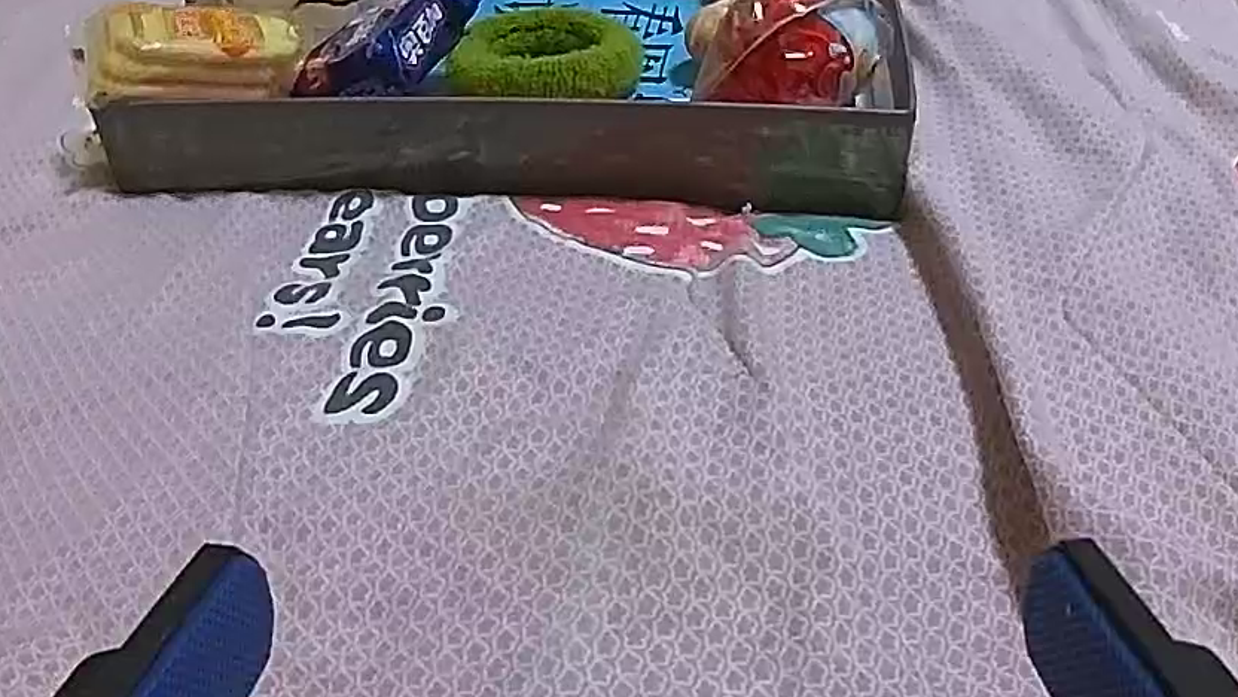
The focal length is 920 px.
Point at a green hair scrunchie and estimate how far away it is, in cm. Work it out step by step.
Position in the image: (591, 61)
Edges: (454, 53), (643, 53)
Apparent size = 643 − 454 = 189 px
Real size ≈ 7.0 cm
Depth = focal length × real size / apparent size = 920 × 7.0 / 189 = 34.1 cm
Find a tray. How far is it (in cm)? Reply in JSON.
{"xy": [575, 149], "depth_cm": 28.4}
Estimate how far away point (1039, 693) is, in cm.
14.1
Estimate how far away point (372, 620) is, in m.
0.154
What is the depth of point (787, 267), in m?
0.254
